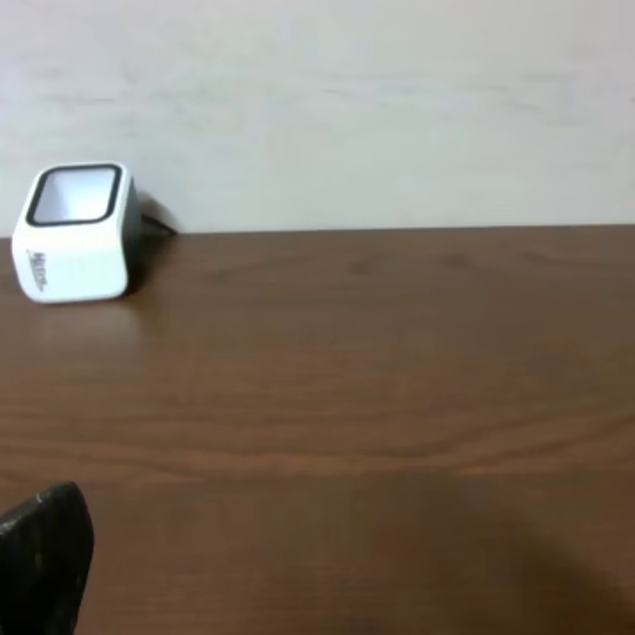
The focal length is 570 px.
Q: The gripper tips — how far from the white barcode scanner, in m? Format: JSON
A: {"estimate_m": 0.449}
